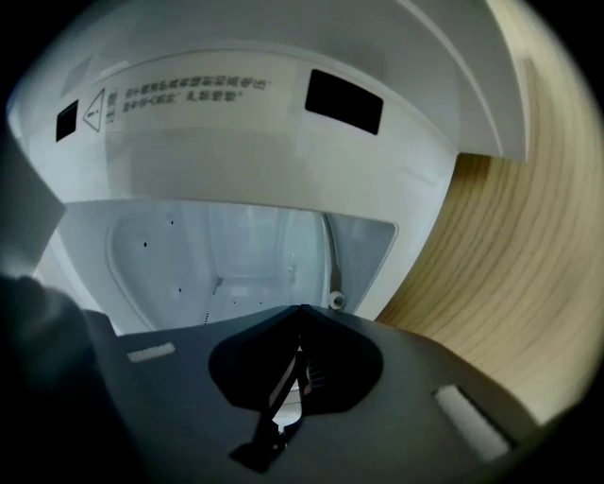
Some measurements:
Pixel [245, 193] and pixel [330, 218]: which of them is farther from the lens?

pixel [330, 218]

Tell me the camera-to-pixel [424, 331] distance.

2.7 inches

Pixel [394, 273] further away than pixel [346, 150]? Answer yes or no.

yes

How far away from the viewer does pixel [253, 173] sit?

1.3 inches

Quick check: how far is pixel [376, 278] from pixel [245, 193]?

2.6 inches

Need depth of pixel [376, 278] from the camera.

2.5 inches

